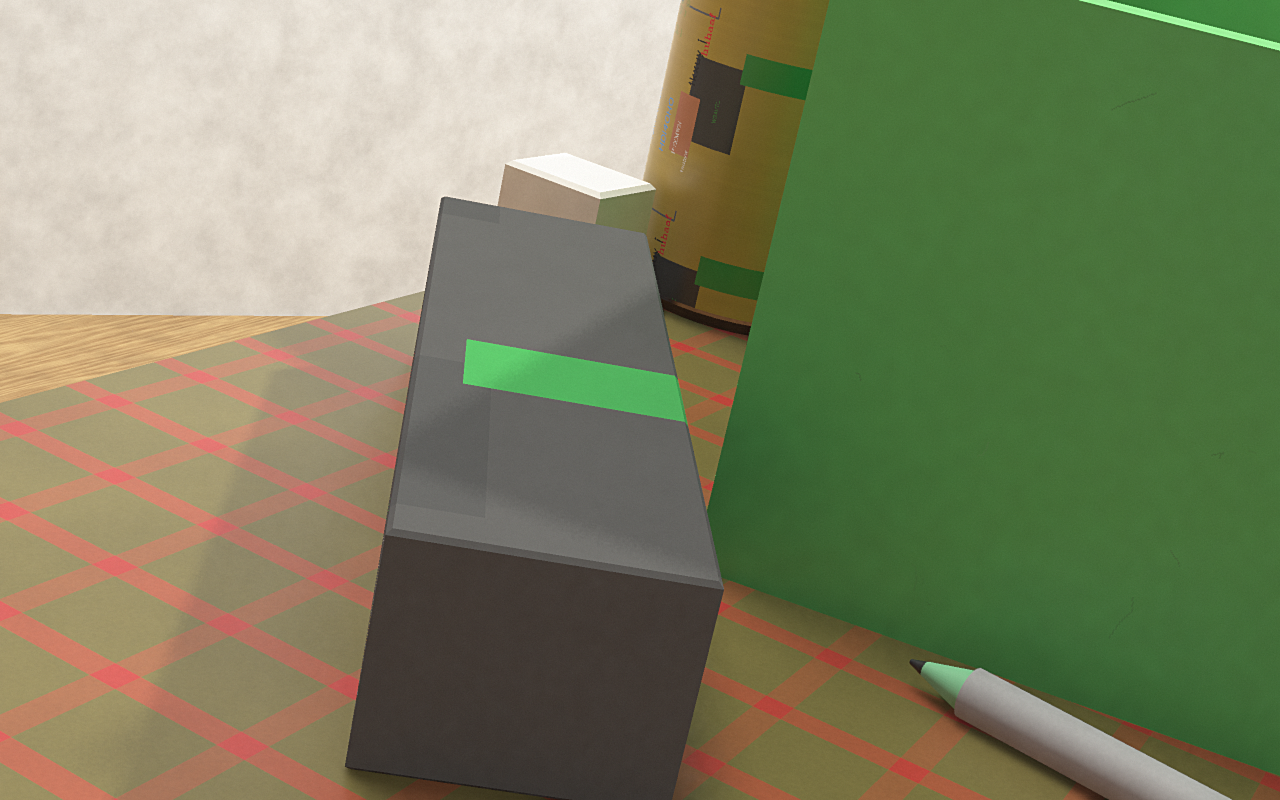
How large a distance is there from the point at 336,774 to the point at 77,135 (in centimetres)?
259.9

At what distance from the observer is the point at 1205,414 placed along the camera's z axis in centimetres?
31.5

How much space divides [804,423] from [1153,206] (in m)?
0.07

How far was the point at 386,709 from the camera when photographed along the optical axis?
0.27 m

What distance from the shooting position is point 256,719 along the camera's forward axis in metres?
0.28

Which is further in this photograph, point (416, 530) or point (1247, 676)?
point (1247, 676)

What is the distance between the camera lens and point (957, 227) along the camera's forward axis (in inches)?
12.68

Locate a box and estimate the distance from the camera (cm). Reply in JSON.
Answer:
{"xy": [539, 525], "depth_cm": 26.6}

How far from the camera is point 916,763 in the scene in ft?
1.00

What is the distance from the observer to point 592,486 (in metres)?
0.28

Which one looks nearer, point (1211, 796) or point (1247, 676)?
point (1211, 796)

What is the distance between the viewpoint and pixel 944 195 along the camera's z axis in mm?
321

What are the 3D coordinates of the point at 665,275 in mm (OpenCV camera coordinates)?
(7, -34, 501)

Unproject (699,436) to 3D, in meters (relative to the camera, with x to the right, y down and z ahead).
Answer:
(0.014, 0.008, 0.424)

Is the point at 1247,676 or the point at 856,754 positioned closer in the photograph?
the point at 856,754

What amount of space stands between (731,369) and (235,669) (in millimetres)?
210

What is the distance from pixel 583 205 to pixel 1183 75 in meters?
0.20

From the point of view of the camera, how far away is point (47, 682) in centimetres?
27.4
